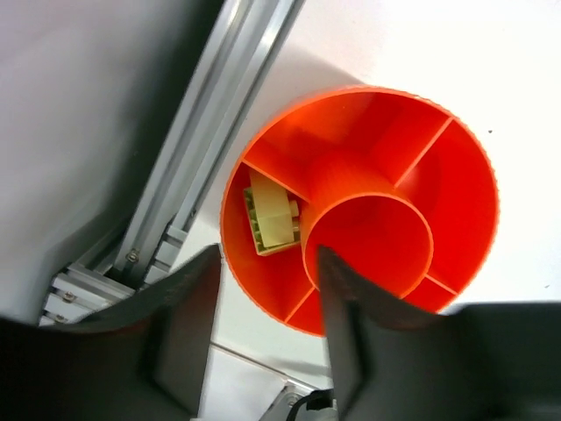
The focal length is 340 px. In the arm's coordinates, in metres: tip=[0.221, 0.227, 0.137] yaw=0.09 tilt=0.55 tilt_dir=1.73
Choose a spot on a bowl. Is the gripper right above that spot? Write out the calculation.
Bowl: pixel (447, 202)
Where the gripper would land: (275, 215)
Gap right in the image ~ 0.113 m
Gap up in the image ~ -0.002 m
Image right, in the arm's axes = (cos(yaw), sin(yaw)) = (cos(0.09), sin(0.09)) = (0.996, 0.090)
Image up, in the arm's axes = (-sin(yaw), cos(yaw)) = (-0.090, 0.996)
Move = gap right * image right + gap up * image up = 0.113 * (0.996, 0.090) + (-0.002) * (-0.090, 0.996) = (0.113, 0.008) m
New position = tip + move = (0.221, 0.227) + (0.113, 0.008) = (0.334, 0.235) m
Distance to move = sqrt(0.113**2 + 0.008**2) = 0.113 m
Lined up (within 0.02 m)? 0.113 >= 0.02, so no
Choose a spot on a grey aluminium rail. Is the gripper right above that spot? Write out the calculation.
Grey aluminium rail: pixel (206, 115)
Where the gripper would land: (275, 215)
Gap right in the image ~ -0.066 m
Gap up in the image ~ 0.050 m
Image right, in the arm's axes = (cos(yaw), sin(yaw)) = (cos(0.09), sin(0.09)) = (0.996, 0.090)
Image up, in the arm's axes = (-sin(yaw), cos(yaw)) = (-0.090, 0.996)
Move = gap right * image right + gap up * image up = -0.066 * (0.996, 0.090) + 0.050 * (-0.090, 0.996) = (-0.070, 0.044) m
New position = tip + move = (0.221, 0.227) + (-0.070, 0.044) = (0.151, 0.271) m
Distance to move = sqrt((-0.070)**2 + 0.044**2) = 0.083 m
Lined up (within 0.02 m)? 0.083 >= 0.02, so no
